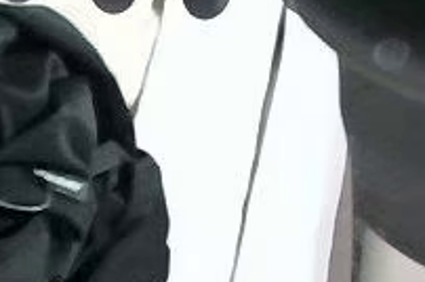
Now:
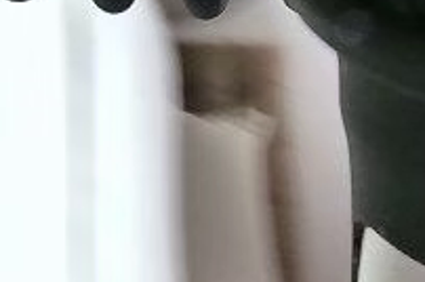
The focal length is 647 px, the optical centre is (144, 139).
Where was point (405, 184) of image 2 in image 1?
on the gripper
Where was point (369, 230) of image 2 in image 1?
on the gripper
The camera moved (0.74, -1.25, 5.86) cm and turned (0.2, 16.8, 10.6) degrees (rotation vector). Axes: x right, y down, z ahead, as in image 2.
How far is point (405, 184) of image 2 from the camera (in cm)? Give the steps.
Same point in image 1: it moves with the camera, so can't triangulate
Estimated depth ≈ 7.3 cm
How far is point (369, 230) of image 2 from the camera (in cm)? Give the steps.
Same point in image 1: it moves with the camera, so can't triangulate
Estimated depth ≈ 8.2 cm
